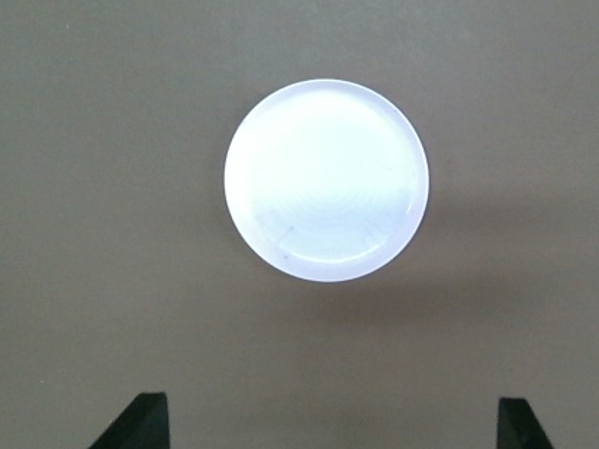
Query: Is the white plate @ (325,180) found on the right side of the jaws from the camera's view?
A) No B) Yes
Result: A)
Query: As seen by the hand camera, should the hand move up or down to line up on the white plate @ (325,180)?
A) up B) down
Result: A)
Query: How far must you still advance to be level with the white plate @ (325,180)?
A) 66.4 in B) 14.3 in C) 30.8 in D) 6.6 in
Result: B)
